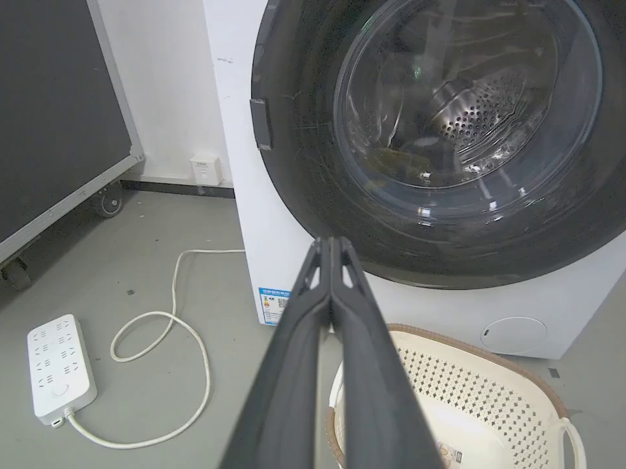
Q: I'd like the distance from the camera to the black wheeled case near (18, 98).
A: 29.0 inches
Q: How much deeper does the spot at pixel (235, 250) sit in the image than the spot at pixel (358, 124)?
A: 21.0 inches
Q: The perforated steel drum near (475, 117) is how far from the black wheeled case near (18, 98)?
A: 38.1 inches
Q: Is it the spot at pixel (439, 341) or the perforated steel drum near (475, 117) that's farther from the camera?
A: The spot at pixel (439, 341)
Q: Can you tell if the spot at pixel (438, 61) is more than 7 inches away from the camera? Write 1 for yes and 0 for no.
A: 1
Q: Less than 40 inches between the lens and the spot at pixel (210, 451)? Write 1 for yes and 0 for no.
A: 1
